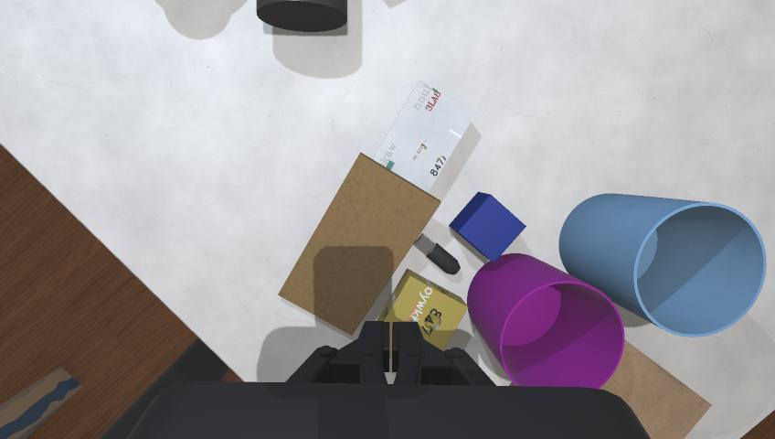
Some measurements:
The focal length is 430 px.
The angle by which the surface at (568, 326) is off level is 89°.
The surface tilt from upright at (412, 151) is 90°.
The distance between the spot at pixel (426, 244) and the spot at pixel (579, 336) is 142 mm.
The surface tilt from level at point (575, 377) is 90°.
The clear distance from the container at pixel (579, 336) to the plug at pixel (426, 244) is 18 mm.
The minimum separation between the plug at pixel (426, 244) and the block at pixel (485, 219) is 18 mm.
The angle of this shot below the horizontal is 82°.
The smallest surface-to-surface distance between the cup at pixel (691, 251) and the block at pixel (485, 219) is 46 mm.
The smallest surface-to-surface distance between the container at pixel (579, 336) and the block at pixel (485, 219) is 9 mm.
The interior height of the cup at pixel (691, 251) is 100 mm.
